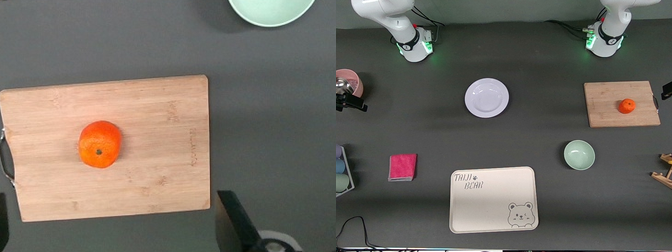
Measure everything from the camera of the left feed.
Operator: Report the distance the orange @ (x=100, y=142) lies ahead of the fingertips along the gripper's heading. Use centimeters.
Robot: 35.7 centimeters
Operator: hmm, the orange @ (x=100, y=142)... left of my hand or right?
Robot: left
